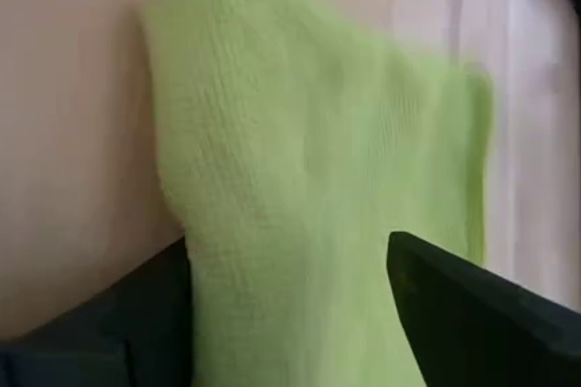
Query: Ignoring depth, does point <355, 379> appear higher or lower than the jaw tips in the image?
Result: lower
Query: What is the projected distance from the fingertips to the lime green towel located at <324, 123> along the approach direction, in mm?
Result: 32
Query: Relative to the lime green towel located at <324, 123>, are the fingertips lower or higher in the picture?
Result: lower
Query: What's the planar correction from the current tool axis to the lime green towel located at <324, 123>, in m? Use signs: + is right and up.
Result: (0.012, 0.026)
